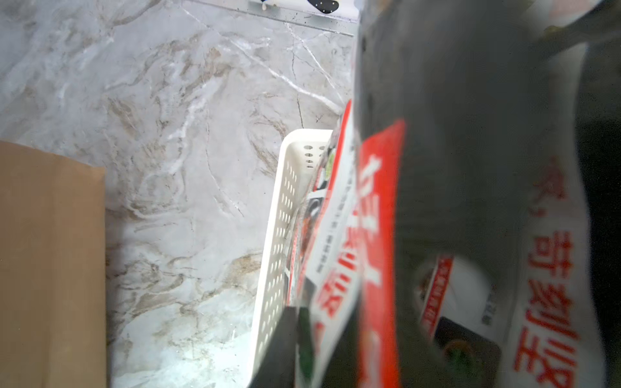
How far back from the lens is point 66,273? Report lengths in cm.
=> 20.8cm
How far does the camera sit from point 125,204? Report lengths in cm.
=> 28.1cm
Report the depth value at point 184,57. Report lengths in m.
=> 0.316m
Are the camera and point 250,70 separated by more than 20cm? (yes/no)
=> yes
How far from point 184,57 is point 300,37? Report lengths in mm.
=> 170mm
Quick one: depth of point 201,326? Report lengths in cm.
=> 25.1cm
